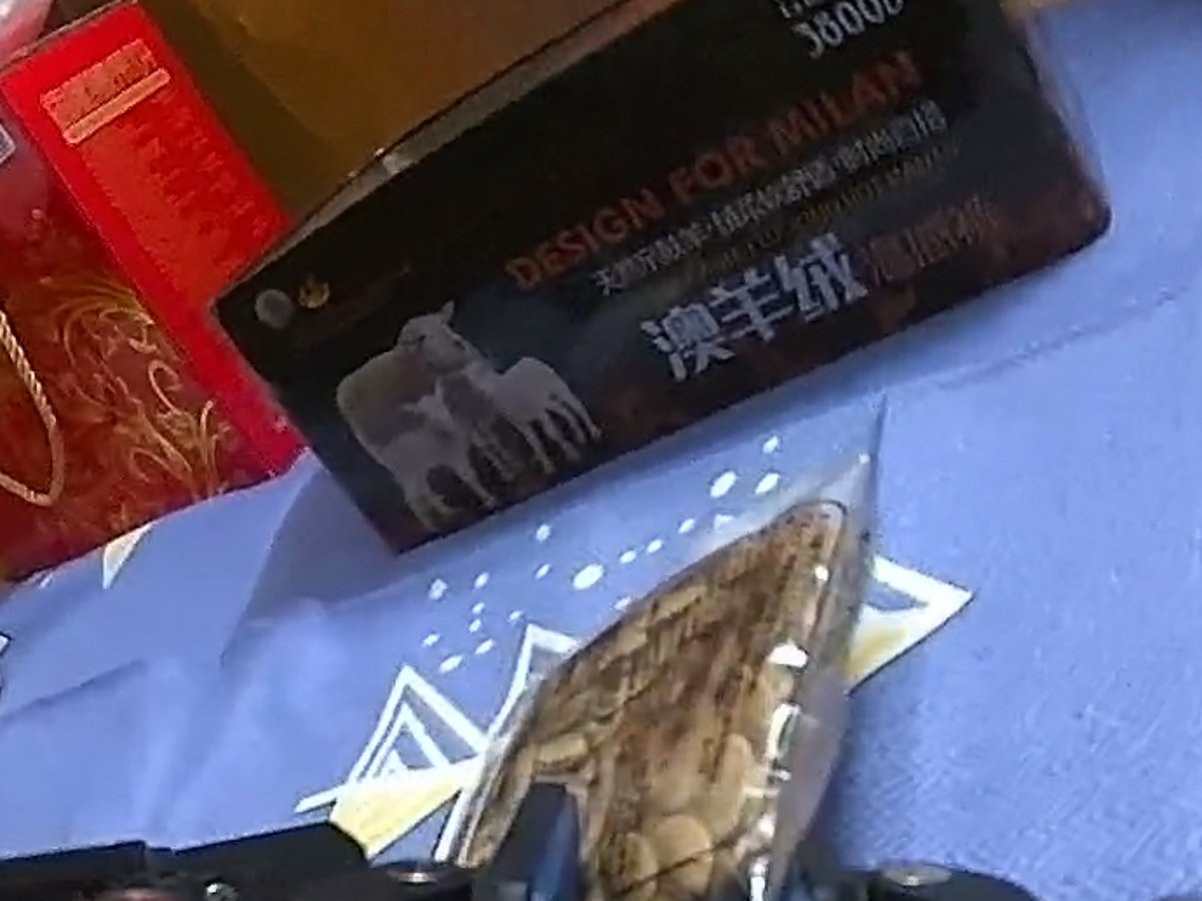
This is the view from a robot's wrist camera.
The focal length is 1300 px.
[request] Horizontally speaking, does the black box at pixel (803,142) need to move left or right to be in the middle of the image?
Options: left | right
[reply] left
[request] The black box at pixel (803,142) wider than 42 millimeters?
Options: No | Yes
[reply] Yes
